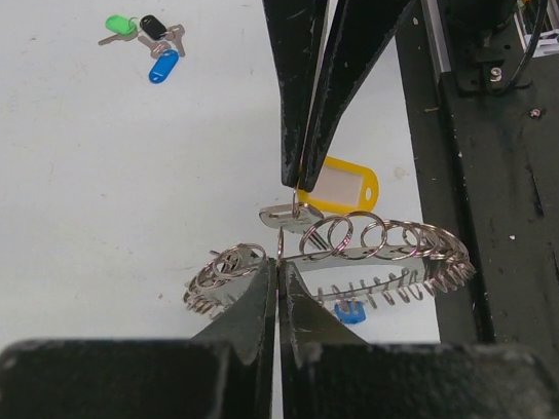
I'd like to know how much farther the yellow-capped key @ 337,186 is than the spot at pixel 303,10 from where the camera is. Measure in m.
0.070 m.
Compare the depth of the spot at pixel 260,318 and the green key @ 115,24. Which is farther?
The green key @ 115,24.
How far is it from the spot at pixel 437,80 over to the green key @ 115,24? Measure in m.
0.409 m.
Looking at this photo, what's the depth of the spot at pixel 2,221? Measure in m.
0.438 m.
What's the distance to the spot at pixel 437,80 from the camera position? Measure in m.
0.430 m.
0.31 m: is the spot at pixel 99,23 farther than that from the camera?
Yes.
